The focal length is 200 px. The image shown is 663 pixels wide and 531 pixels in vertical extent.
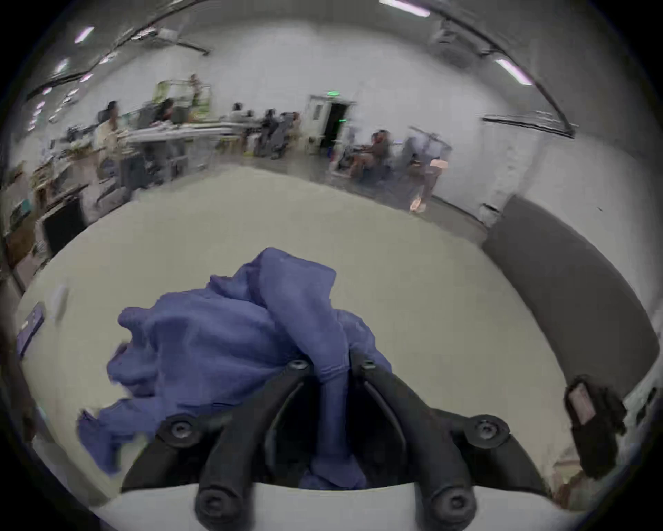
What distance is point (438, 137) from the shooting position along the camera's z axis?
5130 millimetres

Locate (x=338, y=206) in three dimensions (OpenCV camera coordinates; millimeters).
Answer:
(31, -283, 900)

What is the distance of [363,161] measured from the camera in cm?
358.5

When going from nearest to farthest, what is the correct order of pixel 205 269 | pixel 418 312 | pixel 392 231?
pixel 205 269 → pixel 418 312 → pixel 392 231

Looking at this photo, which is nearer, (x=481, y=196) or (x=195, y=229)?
(x=195, y=229)

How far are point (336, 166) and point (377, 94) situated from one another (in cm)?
331.9

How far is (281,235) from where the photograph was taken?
565 millimetres

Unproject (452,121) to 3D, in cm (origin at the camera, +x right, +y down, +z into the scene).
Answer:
(412.0, -493.0, 466.7)

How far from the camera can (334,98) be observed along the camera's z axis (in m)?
4.78

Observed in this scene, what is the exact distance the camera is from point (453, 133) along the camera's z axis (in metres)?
4.92

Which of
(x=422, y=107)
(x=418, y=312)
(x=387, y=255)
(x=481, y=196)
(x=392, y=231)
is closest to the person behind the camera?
(x=418, y=312)

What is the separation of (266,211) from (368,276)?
42.7 cm

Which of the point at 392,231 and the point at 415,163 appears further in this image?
the point at 415,163

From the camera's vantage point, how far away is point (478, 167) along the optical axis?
5406 mm

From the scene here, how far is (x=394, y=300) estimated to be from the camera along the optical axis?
47.6cm

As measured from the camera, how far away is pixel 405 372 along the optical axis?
320 millimetres

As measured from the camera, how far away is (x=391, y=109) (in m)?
4.82

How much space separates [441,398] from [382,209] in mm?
999

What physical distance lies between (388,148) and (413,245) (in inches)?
142.71

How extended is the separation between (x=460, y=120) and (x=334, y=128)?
4.44m

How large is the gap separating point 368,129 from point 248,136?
380.1cm

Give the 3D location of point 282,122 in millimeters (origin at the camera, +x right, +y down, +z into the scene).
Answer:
(-1067, -3106, 3442)

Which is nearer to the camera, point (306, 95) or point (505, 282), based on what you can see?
point (505, 282)
